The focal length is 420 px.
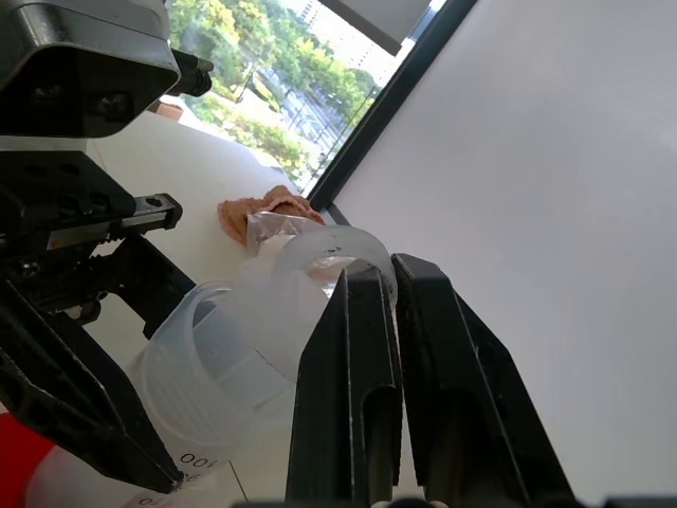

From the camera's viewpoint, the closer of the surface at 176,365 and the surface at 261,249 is the surface at 176,365.
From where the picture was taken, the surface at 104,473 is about 100 mm away.
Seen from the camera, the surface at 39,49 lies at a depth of 84 mm.
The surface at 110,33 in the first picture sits 95 mm from the camera.
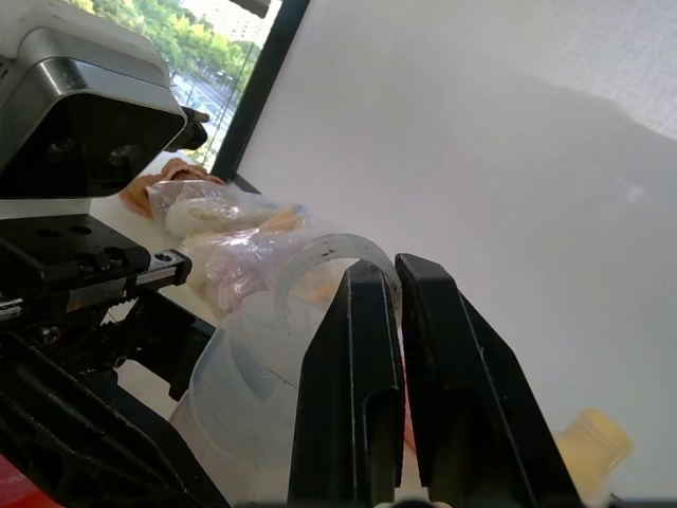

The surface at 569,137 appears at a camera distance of 535 mm.
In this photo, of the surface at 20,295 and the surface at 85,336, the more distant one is the surface at 85,336.
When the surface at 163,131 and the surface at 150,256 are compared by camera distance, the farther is the surface at 150,256.
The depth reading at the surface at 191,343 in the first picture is 124 mm.
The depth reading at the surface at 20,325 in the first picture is 97 mm.
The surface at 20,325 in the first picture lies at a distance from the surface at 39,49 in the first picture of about 61 mm.
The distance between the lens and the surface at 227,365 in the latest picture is 121 mm.
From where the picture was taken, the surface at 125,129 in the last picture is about 112 mm away.
